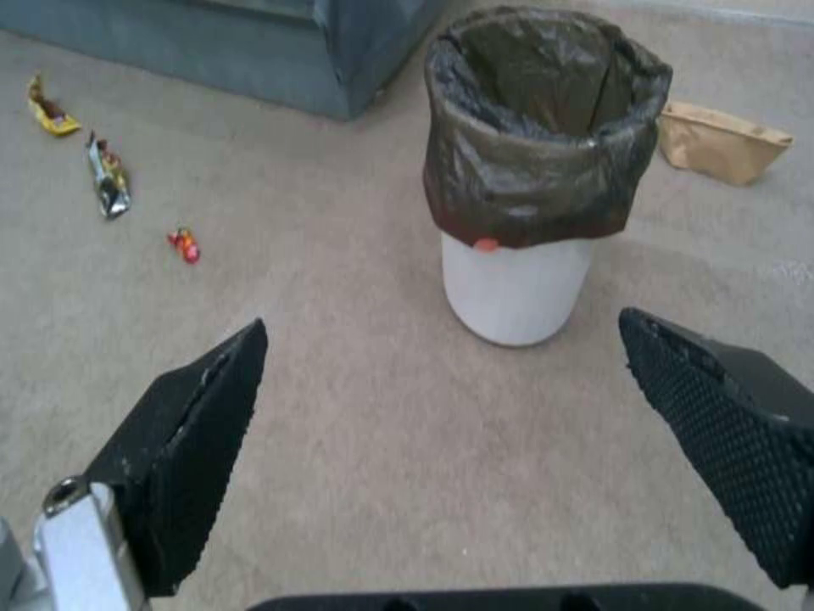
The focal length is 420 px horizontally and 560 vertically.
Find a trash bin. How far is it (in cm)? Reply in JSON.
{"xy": [547, 100], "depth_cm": 57.4}
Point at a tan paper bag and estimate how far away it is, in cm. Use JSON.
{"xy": [713, 142], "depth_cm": 75.6}
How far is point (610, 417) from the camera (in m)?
0.516
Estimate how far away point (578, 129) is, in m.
0.564
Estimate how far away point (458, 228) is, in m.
0.459
